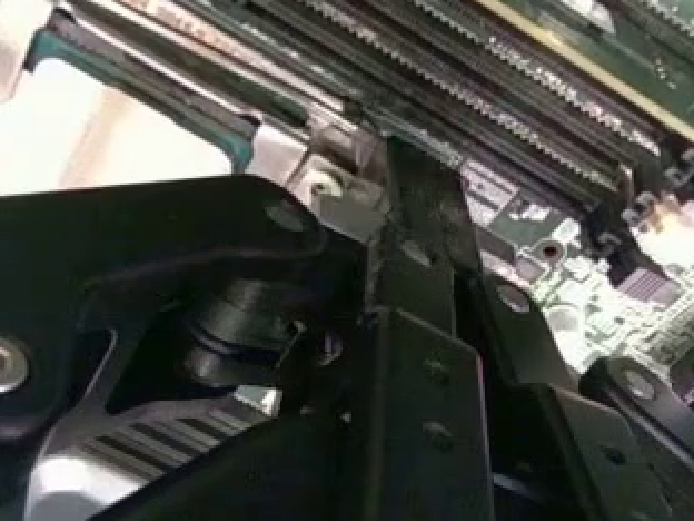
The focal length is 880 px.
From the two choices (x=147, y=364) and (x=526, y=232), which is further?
(x=526, y=232)

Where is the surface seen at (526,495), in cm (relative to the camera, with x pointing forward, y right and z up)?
(9.3, 1.9, -2.5)

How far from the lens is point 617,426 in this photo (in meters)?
0.098

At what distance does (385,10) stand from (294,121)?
28mm

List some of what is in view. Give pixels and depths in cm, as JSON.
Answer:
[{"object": "cpu", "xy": [110, 125], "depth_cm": 15.9}]

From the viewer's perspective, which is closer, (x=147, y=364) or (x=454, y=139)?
(x=147, y=364)

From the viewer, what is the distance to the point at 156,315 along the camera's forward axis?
0.098m

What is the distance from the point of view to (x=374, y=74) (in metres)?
0.148

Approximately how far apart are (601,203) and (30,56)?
0.105 metres

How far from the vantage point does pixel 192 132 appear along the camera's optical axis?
0.518 feet

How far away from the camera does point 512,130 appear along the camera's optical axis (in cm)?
15.8

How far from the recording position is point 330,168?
16.1cm

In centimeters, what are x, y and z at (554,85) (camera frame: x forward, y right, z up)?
(14.9, 3.5, 3.0)

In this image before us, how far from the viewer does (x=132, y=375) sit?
0.104 metres

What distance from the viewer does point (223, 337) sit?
0.356 ft

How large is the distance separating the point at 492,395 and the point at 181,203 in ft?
0.145

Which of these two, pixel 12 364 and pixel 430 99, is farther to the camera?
pixel 430 99

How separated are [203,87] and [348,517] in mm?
100
